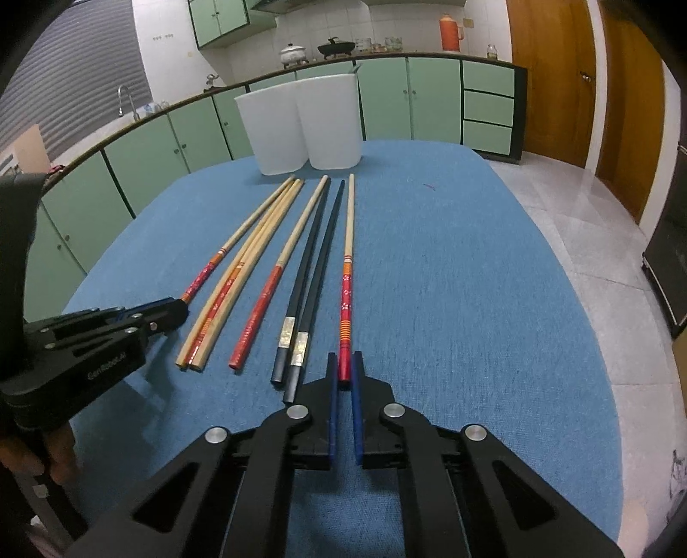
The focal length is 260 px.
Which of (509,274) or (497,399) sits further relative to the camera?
(509,274)

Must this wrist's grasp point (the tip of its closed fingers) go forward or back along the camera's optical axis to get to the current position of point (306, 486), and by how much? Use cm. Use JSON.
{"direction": "back", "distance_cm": 4.1}

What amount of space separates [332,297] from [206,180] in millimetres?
384

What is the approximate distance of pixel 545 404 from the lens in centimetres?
9.1

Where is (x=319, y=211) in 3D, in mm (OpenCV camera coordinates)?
(-22, -73, 231)

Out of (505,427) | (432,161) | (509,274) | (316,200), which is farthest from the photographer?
(432,161)

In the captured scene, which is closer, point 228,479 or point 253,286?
point 228,479

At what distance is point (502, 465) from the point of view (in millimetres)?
47

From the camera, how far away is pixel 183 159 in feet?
4.288

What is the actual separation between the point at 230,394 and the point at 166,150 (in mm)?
1719

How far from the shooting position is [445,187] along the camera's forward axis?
24.4cm

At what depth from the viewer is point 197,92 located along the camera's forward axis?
1.615 metres

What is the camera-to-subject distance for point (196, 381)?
129mm

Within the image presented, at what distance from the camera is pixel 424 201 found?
0.741 feet

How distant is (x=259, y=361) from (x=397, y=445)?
9.4 centimetres

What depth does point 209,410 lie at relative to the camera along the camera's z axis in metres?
0.116

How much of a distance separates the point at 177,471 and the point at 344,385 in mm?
82

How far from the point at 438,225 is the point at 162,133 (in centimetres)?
172.1

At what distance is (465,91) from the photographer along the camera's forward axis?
4.094 feet

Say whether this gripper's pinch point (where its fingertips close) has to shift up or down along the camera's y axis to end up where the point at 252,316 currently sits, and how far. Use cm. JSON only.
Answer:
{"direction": "up", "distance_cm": 2.2}

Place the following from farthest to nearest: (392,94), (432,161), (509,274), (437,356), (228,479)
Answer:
(392,94), (432,161), (509,274), (437,356), (228,479)

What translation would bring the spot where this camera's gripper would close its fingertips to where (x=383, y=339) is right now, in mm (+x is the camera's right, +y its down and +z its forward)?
(20, -12, 6)

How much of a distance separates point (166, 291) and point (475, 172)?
35.5 centimetres

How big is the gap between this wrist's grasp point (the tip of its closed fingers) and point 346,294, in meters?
0.043

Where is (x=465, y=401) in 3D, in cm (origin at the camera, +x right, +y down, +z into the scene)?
(5.6, 5.0, 10.4)

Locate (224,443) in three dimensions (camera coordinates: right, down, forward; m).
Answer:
(-0.032, 0.041, 0.058)

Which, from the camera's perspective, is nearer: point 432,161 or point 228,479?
point 228,479
